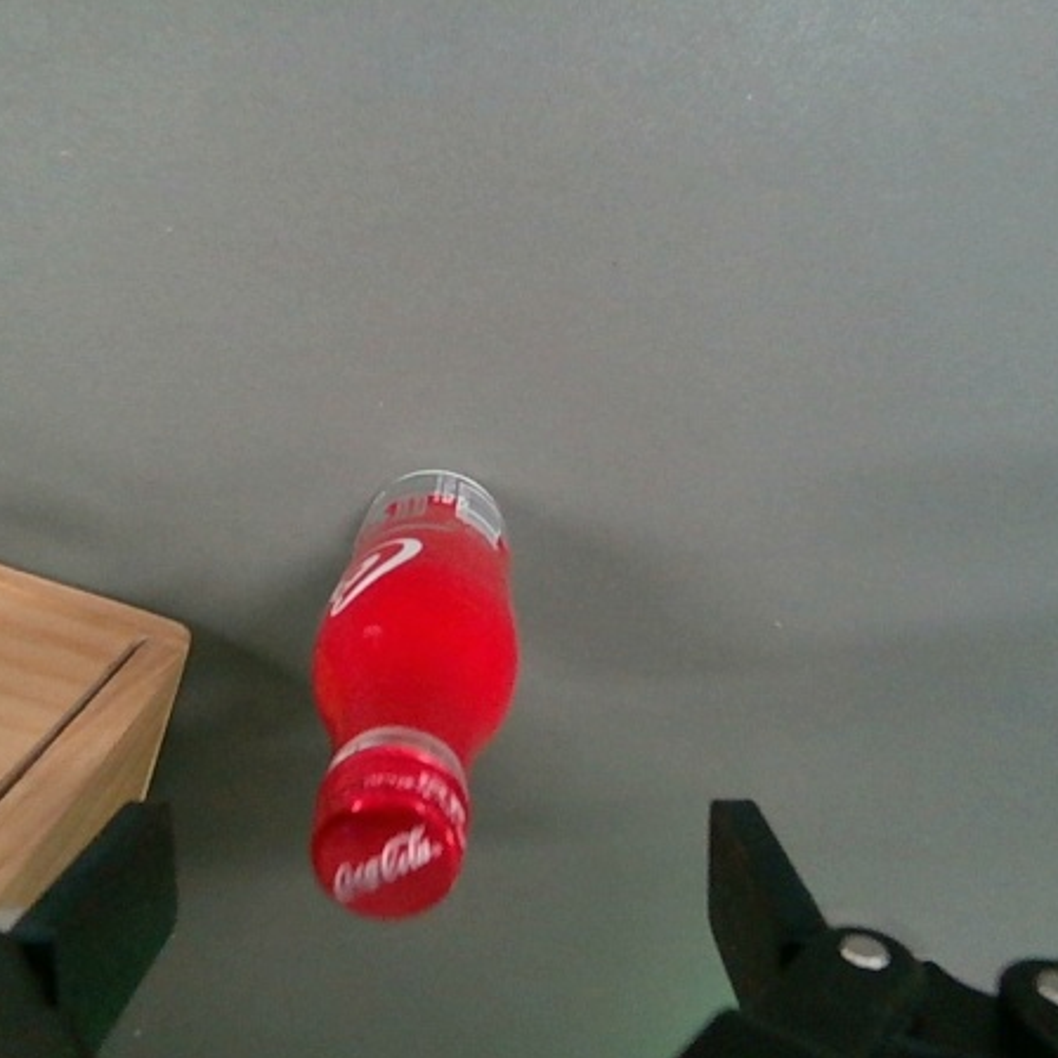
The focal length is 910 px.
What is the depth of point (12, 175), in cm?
29.6
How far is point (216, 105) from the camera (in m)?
0.292
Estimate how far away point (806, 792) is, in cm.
37.5
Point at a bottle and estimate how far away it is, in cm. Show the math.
Location: (416, 648)
Endpoints: (315, 694), (511, 694)
Span in the image = 511 - 315 = 196 px
Actual span ~ 4.4 cm
Distance = focal length * actual span / span in the image = 910 * 4.4 / 196 = 20.4 cm
